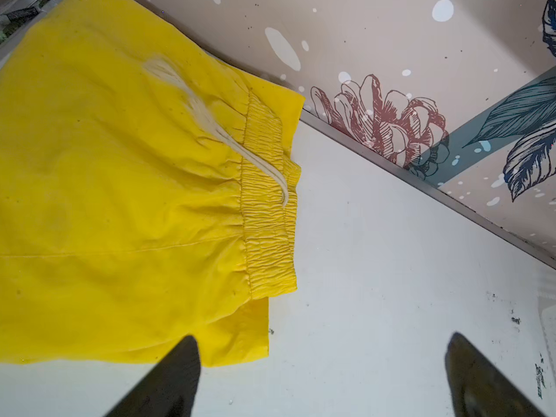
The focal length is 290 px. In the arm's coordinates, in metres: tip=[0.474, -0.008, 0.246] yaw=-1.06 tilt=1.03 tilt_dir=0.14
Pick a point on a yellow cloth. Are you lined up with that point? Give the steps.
Yellow cloth: pixel (97, 235)
Going straight down, the gripper lands at: (191, 341)
Error right in the image ≈ -0.088 m
Error up in the image ≈ 0.071 m
Image right, in the arm's axes = (cos(yaw), sin(yaw)) = (cos(-1.06), sin(-1.06)) = (0.489, -0.872)
Image up, in the arm's axes = (-sin(yaw), cos(yaw)) = (0.872, 0.489)
Move = error right × image right + error up × image up = -0.088 × (0.489, -0.872) + 0.071 × (0.872, 0.489) = (0.019, 0.111) m
Goal = tip + move = (0.474, -0.008) + (0.019, 0.111) = (0.493, 0.103) m
Distance to move = √(0.019² + 0.111²) = 0.113 m
Lined up (within 0.02 m)? 0.113 ≥ 0.02, so no
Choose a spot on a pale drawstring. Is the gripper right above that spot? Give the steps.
Pale drawstring: pixel (158, 68)
Going straight down, the gripper lands at: (191, 341)
Error right in the image ≈ -0.078 m
Error up in the image ≈ 0.217 m
Image right, in the arm's axes = (cos(yaw), sin(yaw)) = (cos(-1.06), sin(-1.06)) = (0.489, -0.872)
Image up, in the arm's axes = (-sin(yaw), cos(yaw)) = (0.872, 0.489)
Move = error right × image right + error up × image up = -0.078 × (0.489, -0.872) + 0.217 × (0.872, 0.489) = (0.151, 0.174) m
Goal = tip + move = (0.474, -0.008) + (0.151, 0.174) = (0.625, 0.166) m
Distance to move = √(0.151² + 0.174²) = 0.230 m
Lined up (within 0.02 m)? 0.230 ≥ 0.02, so no
